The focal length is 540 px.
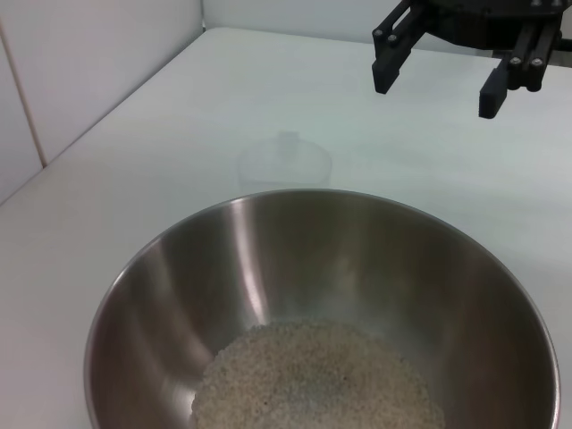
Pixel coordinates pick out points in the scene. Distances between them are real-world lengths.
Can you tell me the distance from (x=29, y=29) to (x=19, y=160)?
11.6 centimetres

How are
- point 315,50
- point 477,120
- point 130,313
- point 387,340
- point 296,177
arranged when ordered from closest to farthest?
point 130,313, point 387,340, point 296,177, point 477,120, point 315,50

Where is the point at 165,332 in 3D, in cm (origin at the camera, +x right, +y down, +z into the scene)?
(-6.6, 6.7, 31.8)

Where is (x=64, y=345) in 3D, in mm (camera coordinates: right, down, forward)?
(-144, 87, 369)

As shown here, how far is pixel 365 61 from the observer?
707 millimetres

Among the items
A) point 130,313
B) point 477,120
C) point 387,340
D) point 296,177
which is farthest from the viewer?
point 477,120

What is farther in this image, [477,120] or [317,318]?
[477,120]

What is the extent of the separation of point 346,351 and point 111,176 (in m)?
0.289

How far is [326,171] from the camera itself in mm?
520

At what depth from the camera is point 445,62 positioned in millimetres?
701

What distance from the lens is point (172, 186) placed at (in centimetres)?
50.5

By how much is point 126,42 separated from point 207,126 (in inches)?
5.74

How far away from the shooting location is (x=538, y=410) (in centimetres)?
25.6

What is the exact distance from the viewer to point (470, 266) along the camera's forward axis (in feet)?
1.055

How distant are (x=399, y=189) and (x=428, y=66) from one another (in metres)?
0.269

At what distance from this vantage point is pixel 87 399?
9.34 inches

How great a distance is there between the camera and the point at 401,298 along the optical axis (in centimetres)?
35.5

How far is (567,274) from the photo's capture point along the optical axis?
41.1 centimetres

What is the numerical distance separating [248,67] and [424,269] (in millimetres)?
441

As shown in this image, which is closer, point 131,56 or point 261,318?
point 261,318

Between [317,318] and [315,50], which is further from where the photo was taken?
[315,50]

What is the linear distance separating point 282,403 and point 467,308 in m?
0.124

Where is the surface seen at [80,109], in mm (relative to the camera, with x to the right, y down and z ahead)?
(-206, -111, 568)
